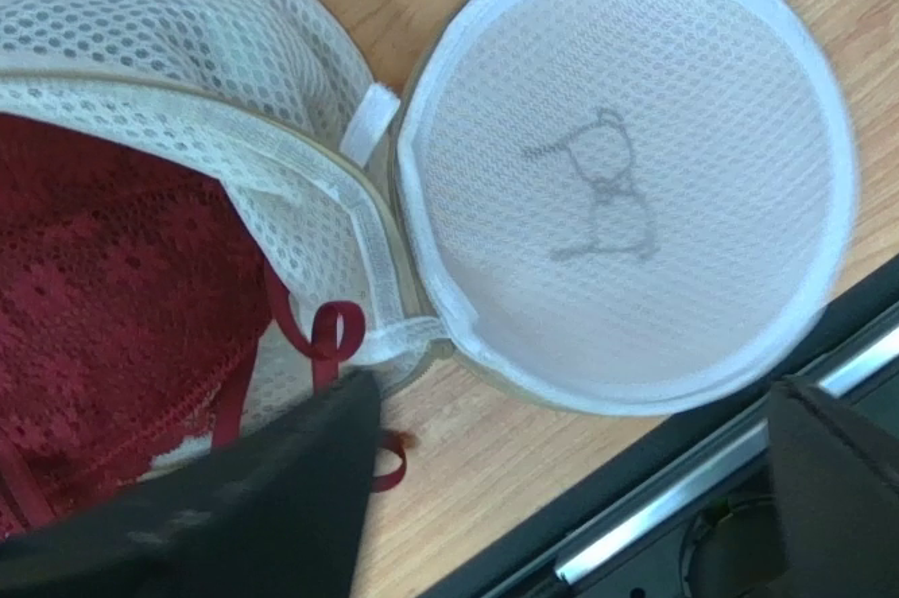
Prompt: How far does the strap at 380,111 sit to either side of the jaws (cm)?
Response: 6.6 to the left

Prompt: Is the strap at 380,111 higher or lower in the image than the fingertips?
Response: higher

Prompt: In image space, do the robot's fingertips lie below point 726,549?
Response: no

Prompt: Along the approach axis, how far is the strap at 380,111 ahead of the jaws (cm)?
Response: 15.0

